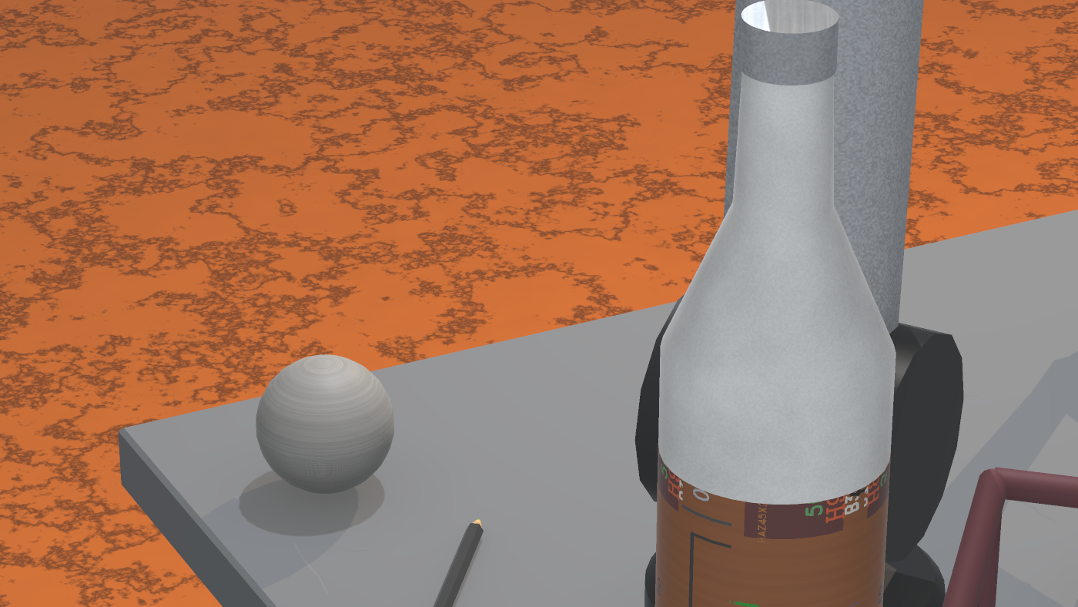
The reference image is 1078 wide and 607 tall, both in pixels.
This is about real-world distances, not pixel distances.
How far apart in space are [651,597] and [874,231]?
17.2 centimetres

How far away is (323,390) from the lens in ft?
4.393

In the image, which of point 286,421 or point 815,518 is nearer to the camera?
point 815,518

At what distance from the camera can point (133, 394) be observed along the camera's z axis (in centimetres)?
305.8

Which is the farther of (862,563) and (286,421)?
(286,421)

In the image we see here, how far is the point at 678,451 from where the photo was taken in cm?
106.9

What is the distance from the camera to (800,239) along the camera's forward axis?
1039mm

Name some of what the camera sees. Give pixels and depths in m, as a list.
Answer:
- bottle [777,361]: 1.040 m

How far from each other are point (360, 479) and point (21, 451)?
1653 millimetres

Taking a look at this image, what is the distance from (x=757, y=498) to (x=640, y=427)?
147 mm

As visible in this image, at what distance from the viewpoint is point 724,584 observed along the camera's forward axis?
1.074m

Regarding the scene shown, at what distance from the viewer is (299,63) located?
3.792m

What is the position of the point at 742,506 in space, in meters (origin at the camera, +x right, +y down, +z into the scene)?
(0.065, 0.065, 1.059)

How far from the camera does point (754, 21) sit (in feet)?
3.348

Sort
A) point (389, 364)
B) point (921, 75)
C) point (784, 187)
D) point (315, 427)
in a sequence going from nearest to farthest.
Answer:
point (784, 187) < point (315, 427) < point (389, 364) < point (921, 75)

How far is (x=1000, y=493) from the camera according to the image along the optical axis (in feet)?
3.571

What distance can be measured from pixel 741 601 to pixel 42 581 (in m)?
1.753

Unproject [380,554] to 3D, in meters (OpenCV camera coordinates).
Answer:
(-0.063, 0.100, 1.325)
